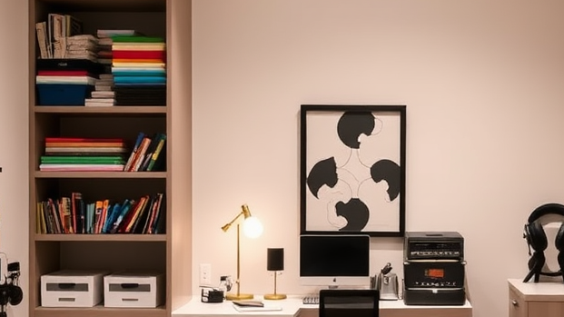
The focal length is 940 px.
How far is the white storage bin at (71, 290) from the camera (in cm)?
455.9
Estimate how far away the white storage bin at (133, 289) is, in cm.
456.2
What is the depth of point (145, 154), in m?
4.656
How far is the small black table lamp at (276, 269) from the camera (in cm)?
503.1
